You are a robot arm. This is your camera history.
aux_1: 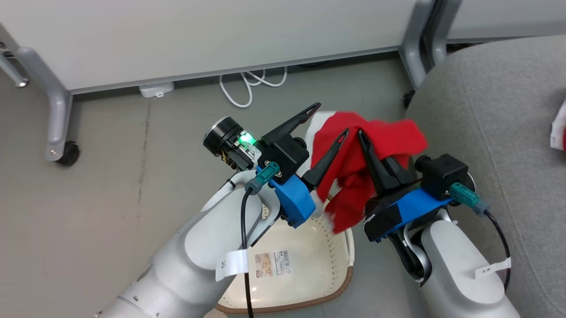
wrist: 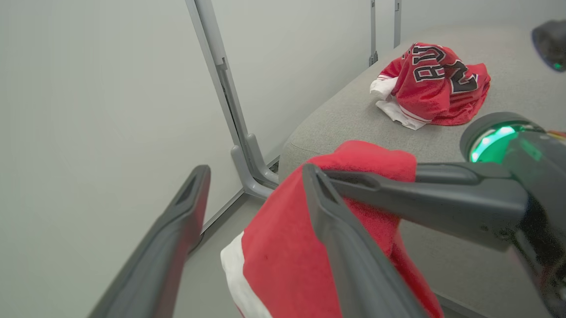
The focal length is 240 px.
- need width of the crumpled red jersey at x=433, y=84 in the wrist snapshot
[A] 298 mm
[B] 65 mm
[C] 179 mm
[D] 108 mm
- C
